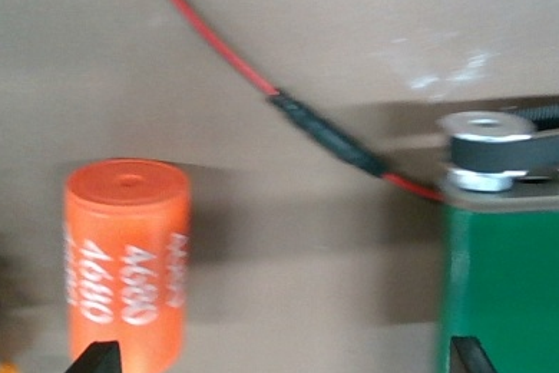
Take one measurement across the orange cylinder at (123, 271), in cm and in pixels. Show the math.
Real span ≈ 4.5 cm
Opposite edges: (66, 271), (185, 271)
Span in the image = 185 − 66 = 119 px
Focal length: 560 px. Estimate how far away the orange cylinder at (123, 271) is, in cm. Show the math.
Depth = focal length × real span / span in the image = 560 × 4.5 / 119 = 21.2 cm
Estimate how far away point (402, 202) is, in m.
0.259
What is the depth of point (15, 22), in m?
0.215
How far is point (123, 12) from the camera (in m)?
0.218
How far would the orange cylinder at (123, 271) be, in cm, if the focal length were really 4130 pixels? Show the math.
Depth = focal length × real span / span in the image = 4130 × 4.5 / 119 = 156.2 cm
